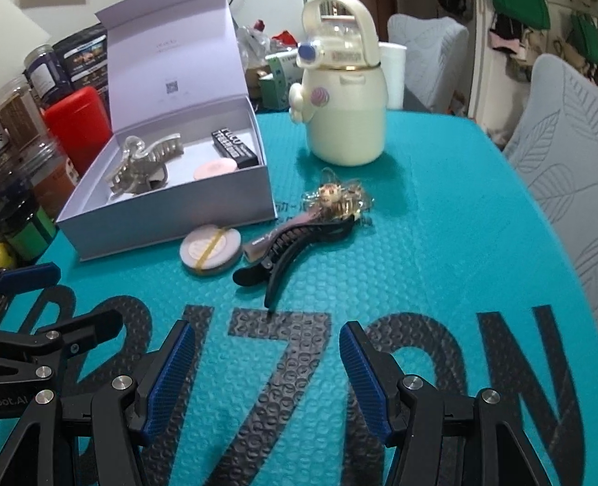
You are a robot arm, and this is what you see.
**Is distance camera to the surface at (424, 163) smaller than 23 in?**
yes

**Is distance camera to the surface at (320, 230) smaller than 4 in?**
no

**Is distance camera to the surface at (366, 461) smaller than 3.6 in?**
no

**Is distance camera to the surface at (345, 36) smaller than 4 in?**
no

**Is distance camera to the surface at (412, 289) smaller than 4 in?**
no

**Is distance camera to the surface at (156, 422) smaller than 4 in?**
yes

